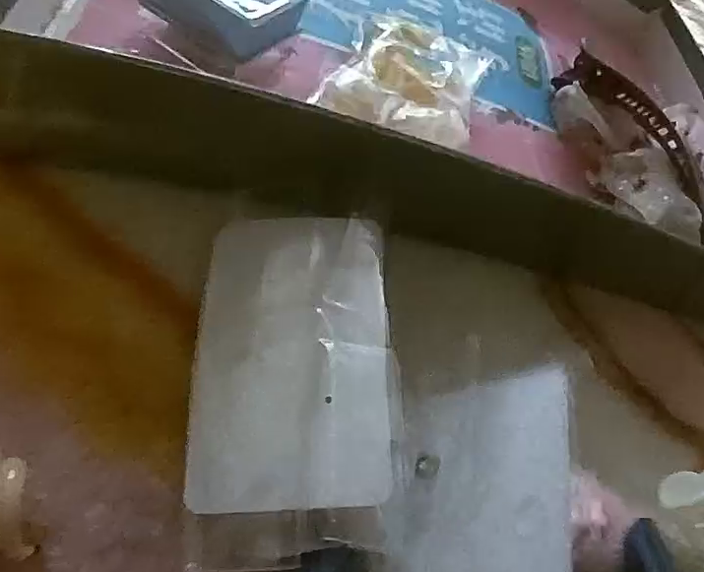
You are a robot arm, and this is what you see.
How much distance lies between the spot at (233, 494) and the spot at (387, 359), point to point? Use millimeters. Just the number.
39

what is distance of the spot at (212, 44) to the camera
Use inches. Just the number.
6.4

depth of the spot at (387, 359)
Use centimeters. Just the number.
11.6

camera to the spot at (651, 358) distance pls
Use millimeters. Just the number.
188

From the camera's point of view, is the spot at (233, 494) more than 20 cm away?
no

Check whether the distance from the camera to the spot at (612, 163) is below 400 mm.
yes

